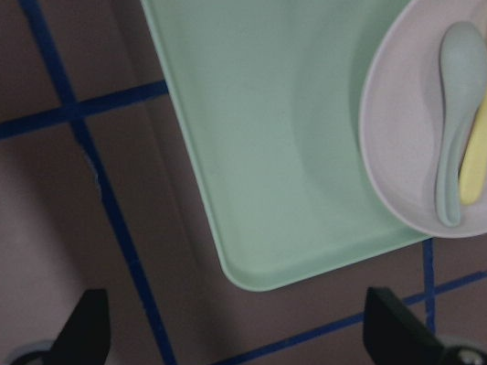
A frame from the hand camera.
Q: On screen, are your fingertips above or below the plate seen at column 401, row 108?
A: The fingertips appear below the plate seen at column 401, row 108 in the image.
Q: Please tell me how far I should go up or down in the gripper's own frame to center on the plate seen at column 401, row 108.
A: Shift 2.7 in up.
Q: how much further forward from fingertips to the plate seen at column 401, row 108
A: Something like 7.0 in.
